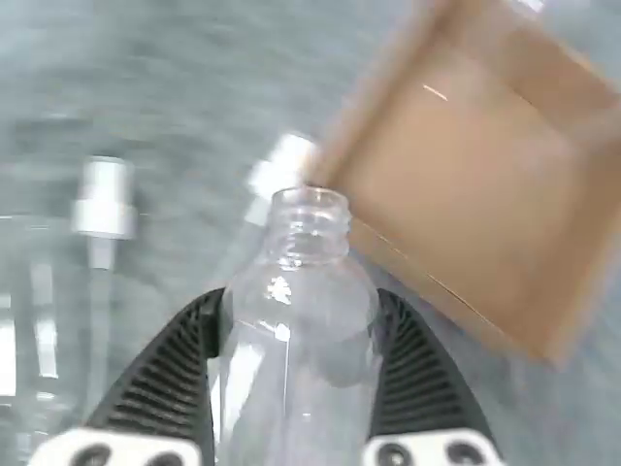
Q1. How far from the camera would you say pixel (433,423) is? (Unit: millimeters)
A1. 85

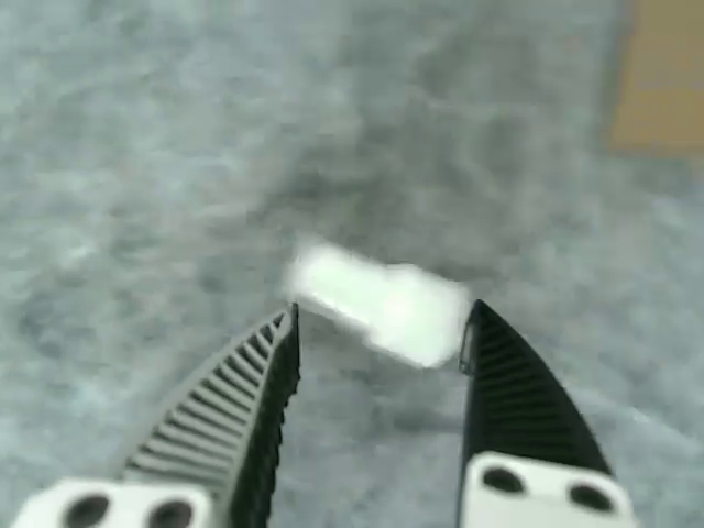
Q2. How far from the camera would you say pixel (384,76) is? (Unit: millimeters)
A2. 154

